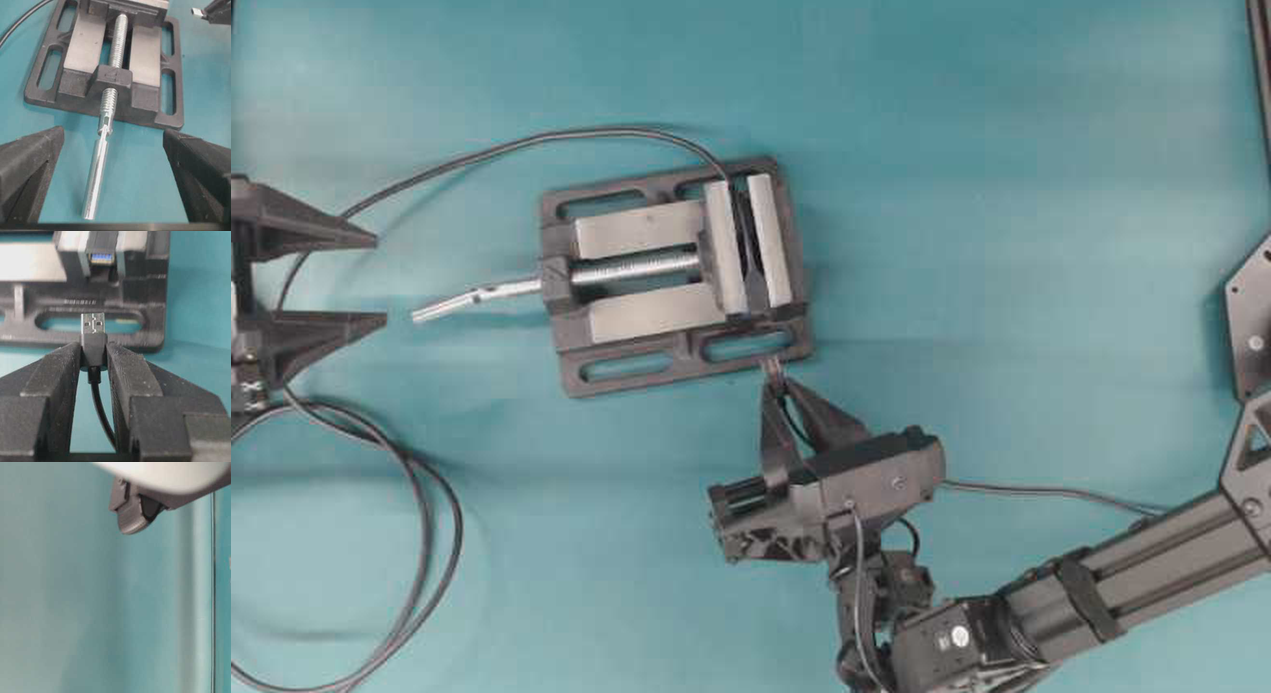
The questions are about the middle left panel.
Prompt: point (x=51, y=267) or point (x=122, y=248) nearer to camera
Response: point (x=122, y=248)

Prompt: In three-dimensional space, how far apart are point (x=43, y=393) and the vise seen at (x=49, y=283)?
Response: 14.6 cm

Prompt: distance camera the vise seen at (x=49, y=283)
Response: 22.2 cm

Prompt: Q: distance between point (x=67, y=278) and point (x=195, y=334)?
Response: 9.1 cm

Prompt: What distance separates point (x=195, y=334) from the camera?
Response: 23.1 cm

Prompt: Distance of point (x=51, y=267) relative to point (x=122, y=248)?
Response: 5.6 cm

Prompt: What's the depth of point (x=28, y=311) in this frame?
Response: 23.1 cm

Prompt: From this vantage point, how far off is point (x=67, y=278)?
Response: 21.7 cm

